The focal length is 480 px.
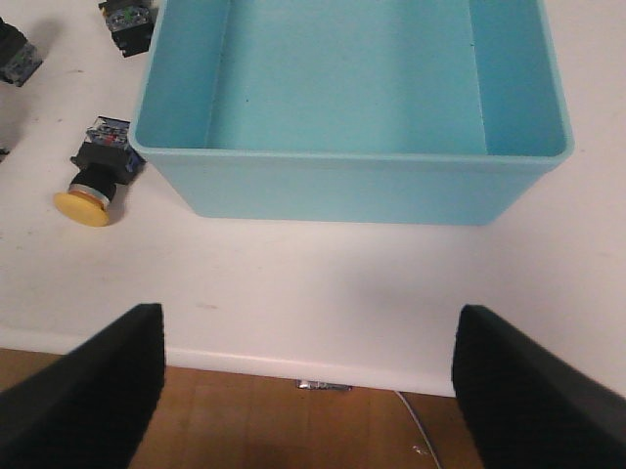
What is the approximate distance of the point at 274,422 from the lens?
1048 millimetres

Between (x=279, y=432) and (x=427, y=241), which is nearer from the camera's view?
(x=427, y=241)

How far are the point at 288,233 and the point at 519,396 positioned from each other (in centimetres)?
26.6

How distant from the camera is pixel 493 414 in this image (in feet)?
0.319

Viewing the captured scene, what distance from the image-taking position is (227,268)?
337mm

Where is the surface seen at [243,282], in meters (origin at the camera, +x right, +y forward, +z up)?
(-0.046, 0.332, -0.041)

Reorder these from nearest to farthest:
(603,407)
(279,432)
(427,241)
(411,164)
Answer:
(603,407), (411,164), (427,241), (279,432)

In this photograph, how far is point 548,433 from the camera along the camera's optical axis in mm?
77

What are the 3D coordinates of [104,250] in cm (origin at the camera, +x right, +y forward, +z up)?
(-14.7, 34.5, -2.0)

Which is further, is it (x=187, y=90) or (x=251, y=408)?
(x=251, y=408)

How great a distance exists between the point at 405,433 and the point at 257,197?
897mm

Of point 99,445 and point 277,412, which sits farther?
point 277,412

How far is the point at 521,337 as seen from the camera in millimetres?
98

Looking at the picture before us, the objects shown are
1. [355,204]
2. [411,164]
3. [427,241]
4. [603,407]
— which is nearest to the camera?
[603,407]

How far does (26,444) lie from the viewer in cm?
6.1

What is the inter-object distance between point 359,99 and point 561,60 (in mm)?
176

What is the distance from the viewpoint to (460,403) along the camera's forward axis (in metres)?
0.113

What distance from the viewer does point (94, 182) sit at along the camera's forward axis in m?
0.339

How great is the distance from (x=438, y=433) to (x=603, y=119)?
33.40 inches

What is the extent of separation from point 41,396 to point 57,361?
0.042 ft

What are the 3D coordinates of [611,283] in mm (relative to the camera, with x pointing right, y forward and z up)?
(200, 322, -40)

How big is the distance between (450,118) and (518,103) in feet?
0.224

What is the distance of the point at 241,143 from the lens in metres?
0.375
